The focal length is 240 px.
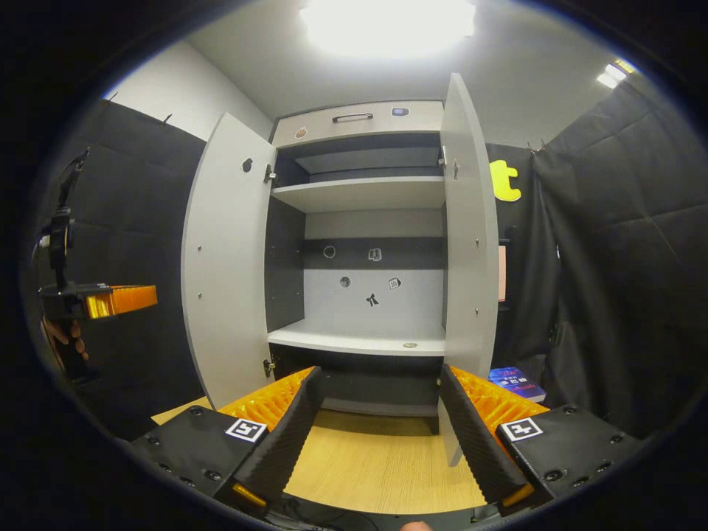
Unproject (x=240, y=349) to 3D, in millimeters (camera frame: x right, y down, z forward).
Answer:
(-245, 196, 426)

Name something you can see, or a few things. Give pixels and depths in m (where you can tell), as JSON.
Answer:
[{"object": "shoe cabinet", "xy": [359, 243], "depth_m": 0.702}, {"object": "wooden floor", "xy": [374, 457]}]

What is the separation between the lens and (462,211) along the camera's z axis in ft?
1.01

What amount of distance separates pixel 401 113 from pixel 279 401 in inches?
23.49

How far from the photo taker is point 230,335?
1.338 ft

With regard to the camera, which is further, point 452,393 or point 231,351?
point 231,351

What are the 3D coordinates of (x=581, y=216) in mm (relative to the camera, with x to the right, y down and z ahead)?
(747, -198, 493)

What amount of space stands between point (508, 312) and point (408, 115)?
32.70 inches

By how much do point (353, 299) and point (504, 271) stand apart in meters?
0.58

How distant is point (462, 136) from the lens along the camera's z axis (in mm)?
262

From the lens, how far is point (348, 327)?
646 mm

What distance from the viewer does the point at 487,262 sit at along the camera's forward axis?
20.9cm

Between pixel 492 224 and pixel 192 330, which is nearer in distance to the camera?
pixel 492 224

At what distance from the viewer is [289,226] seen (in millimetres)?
643

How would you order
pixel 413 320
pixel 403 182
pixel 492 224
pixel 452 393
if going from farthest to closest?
pixel 413 320 → pixel 403 182 → pixel 492 224 → pixel 452 393

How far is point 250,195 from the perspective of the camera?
1.507 ft

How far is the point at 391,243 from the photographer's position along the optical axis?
0.68m

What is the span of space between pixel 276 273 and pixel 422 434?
2.032 feet
